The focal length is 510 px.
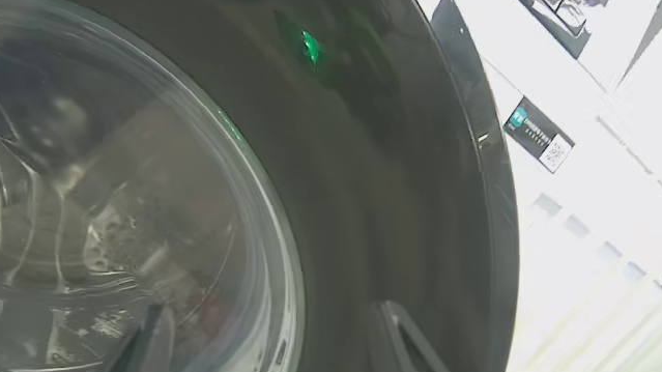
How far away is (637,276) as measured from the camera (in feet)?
5.005

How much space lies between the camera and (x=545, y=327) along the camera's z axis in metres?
1.519

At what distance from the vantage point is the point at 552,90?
1.161ft

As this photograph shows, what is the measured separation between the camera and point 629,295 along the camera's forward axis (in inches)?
60.91

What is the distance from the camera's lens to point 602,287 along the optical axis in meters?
1.516

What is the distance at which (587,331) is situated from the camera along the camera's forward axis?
5.105 ft

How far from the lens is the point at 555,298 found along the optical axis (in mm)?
1494

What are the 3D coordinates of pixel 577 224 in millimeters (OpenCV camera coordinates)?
(654, 107, 1423)

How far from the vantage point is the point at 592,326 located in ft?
5.099

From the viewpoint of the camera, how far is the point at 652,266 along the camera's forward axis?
152.2 centimetres

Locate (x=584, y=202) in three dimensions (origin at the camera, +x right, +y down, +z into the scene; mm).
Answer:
(656, 48, 1397)
